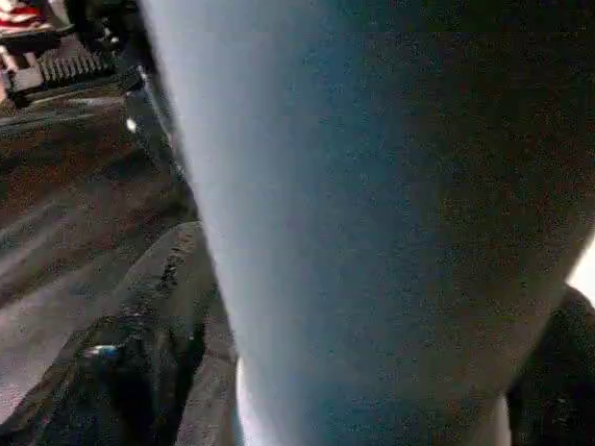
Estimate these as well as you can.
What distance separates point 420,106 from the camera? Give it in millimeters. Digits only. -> 39
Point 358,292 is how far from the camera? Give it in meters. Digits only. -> 0.052
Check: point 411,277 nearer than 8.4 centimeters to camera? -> yes
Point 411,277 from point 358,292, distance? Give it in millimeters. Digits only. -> 7
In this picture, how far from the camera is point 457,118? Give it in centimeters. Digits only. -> 3.9
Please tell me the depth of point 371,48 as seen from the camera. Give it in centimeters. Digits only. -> 3.7
